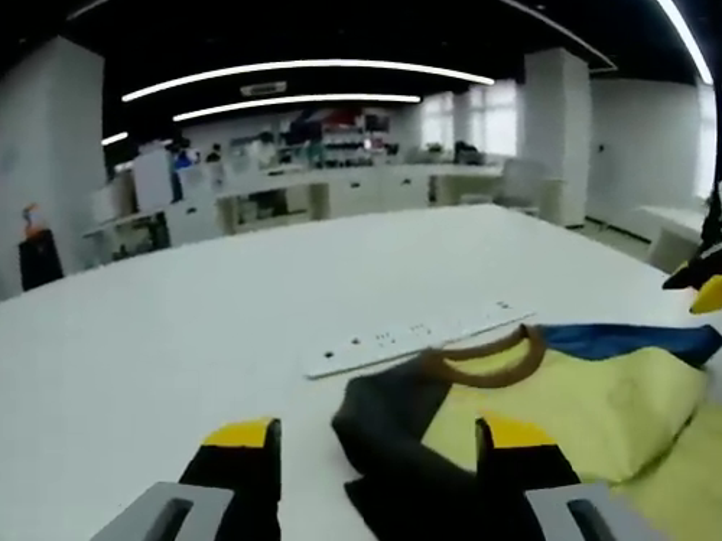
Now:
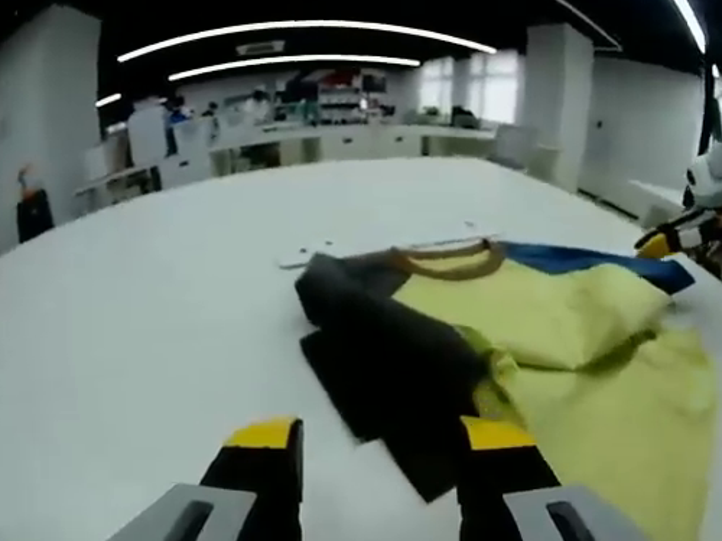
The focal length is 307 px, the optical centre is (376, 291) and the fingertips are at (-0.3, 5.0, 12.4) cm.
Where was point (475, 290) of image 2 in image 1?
[519, 398]
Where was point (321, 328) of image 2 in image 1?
[365, 476]
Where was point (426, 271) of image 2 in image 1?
[467, 378]
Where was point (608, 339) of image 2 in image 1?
[654, 445]
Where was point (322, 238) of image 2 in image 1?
[348, 334]
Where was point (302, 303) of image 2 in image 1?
[341, 444]
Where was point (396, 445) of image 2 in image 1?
out of view
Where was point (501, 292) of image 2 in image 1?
[545, 396]
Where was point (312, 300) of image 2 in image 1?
[356, 448]
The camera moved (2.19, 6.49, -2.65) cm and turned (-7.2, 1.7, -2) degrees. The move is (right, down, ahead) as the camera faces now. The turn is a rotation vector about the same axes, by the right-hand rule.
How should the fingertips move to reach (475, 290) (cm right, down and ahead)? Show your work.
In image 1: (519, 398)
Lens distortion: too large to triangulate
Estimated depth ≈ 26.4 cm
Right of the camera ≈ 8.9 cm
Down from the camera ≈ 0.0 cm
From the fingertips = (right, down, depth) - fingertips = (8.9, 0.0, 26.4) - (-0.3, 5.0, 12.4) = (9.2, -5.0, 14.0) cm
If I closed now, would that point be between the fingertips? no
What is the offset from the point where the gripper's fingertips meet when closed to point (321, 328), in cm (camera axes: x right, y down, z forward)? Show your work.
In image 1: (365, 476)
Lens distortion: too large to triangulate
Estimated depth ≈ 20.1 cm
Right of the camera = (x - centre x) × depth / focal length = (321 - 376) × 20.1 / 307 = -3.6 cm
Down from the camera = (y - centre y) × depth / focal length = (328 - 291) × 20.1 / 307 = 2.4 cm
From the fingertips = (right, down, depth) - fingertips = (-3.6, 2.4, 20.1) - (-0.3, 5.0, 12.4) = (-3.3, -2.6, 7.7) cm
If I closed now, would that point be between the fingertips? no
